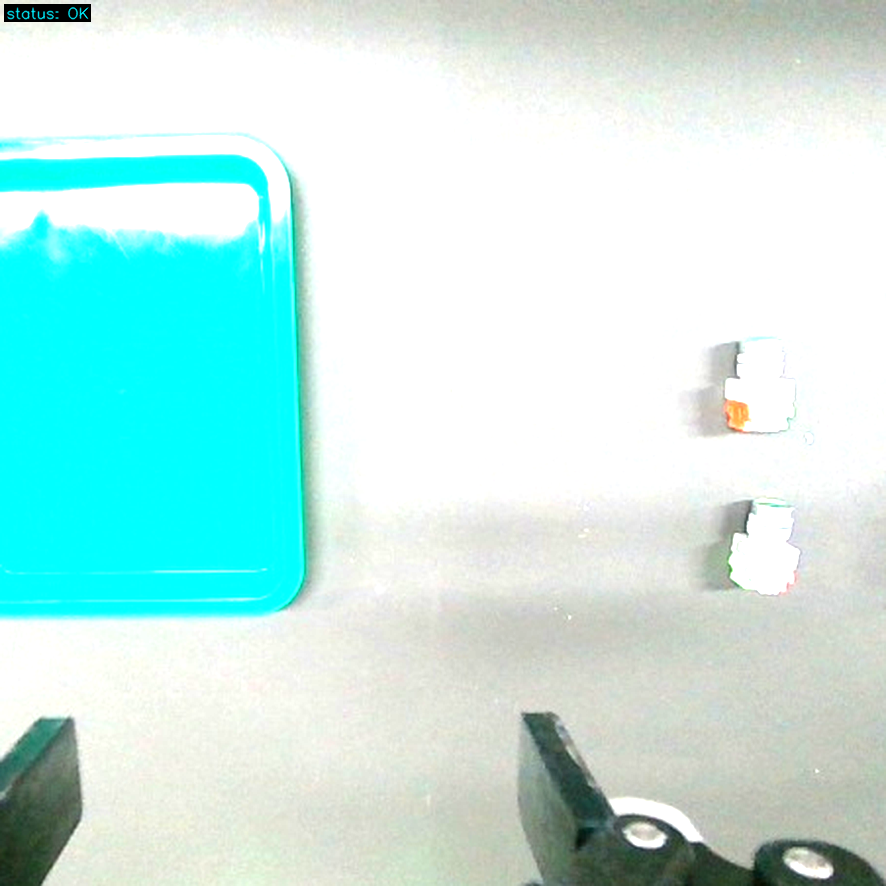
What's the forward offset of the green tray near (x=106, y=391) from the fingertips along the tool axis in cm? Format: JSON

{"answer_cm": 39.9}

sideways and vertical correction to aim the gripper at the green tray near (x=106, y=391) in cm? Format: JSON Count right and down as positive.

{"right_cm": -16.7, "down_cm": -9.2}

